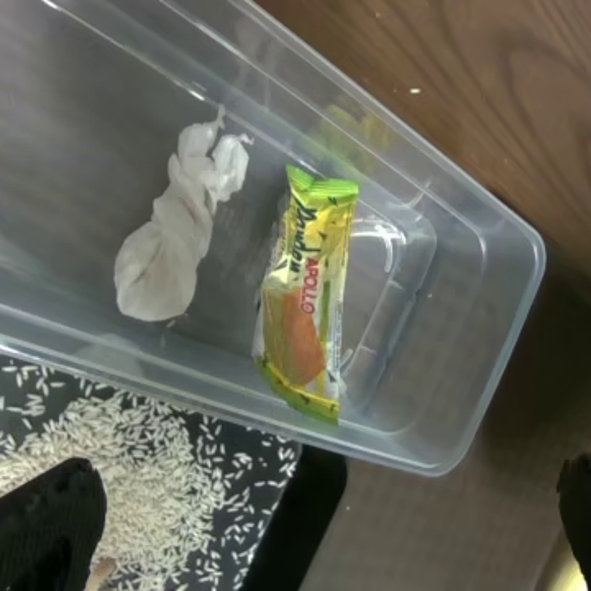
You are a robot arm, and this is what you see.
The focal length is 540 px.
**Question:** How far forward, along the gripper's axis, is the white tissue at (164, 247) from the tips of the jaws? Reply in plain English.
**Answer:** The white tissue at (164, 247) lies ahead of the gripper tips, along the gripper axis, by 16 centimeters.

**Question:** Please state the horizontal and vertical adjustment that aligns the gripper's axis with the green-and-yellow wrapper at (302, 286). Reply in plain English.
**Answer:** Aligning the claw with the green-and-yellow wrapper at (302, 286) in the end effector's frame takes 1 centimeter to the left and 4 centimeters down.

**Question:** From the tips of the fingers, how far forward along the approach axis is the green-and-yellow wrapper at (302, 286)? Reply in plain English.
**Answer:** The green-and-yellow wrapper at (302, 286) lies ahead of the gripper tips, along the gripper axis, by 17 centimeters.

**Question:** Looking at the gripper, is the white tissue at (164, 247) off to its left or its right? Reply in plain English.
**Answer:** Relative to my fingers, the white tissue at (164, 247) is on my left.

